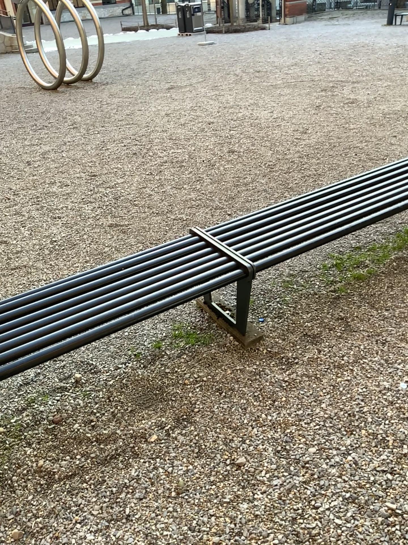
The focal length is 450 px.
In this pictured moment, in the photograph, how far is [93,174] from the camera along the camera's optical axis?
4.80 metres

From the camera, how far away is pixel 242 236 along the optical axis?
2.33 m

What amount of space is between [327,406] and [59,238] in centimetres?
251

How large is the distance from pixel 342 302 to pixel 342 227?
450 mm

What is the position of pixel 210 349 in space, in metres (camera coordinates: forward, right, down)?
(2.33, 0.04, 0.43)

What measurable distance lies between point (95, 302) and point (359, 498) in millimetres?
1251

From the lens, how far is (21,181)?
480cm

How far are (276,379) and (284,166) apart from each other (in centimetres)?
295

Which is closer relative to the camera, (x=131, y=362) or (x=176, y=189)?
(x=131, y=362)

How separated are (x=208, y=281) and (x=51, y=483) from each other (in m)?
1.03

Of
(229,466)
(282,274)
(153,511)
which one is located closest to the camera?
(153,511)

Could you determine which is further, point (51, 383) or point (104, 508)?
point (51, 383)

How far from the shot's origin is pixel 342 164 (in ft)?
14.6

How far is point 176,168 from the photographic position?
4.76 metres

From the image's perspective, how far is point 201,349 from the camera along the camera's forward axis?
2336 millimetres

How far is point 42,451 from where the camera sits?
6.04 ft

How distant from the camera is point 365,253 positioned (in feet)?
9.66

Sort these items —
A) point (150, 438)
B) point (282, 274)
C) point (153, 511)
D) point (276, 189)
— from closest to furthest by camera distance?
1. point (153, 511)
2. point (150, 438)
3. point (282, 274)
4. point (276, 189)

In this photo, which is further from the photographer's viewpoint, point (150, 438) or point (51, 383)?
point (51, 383)

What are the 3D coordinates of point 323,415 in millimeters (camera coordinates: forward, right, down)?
(1885, 504, 623)

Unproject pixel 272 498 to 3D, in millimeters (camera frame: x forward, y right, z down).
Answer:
(1596, 245, 822)

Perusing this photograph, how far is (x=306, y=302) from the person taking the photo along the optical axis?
261 cm

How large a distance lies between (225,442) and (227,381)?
0.36 metres
